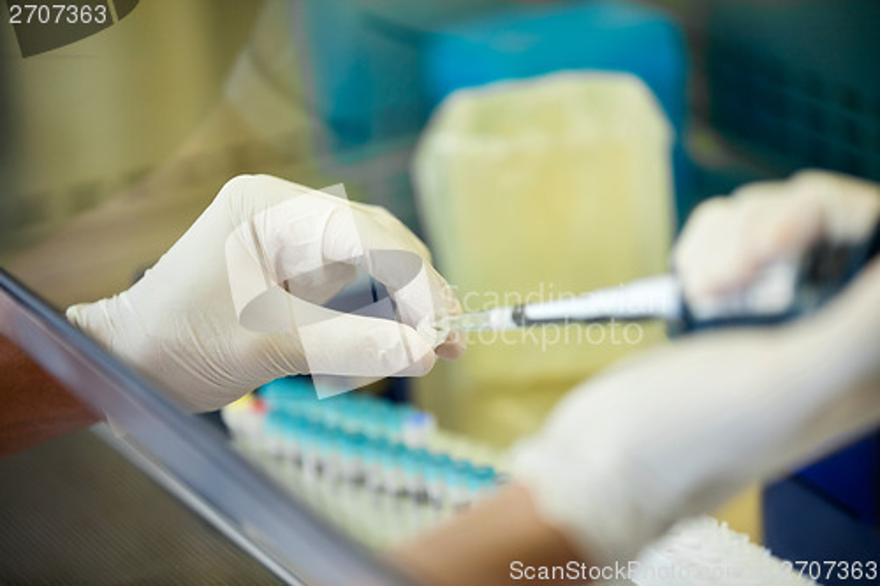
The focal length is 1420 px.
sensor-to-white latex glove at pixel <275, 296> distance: 608 mm
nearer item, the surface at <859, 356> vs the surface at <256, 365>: the surface at <859, 356>
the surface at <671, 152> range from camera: 613 mm
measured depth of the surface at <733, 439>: 447 mm
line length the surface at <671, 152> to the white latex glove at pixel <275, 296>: 181 mm
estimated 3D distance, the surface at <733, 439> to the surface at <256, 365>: 247 mm
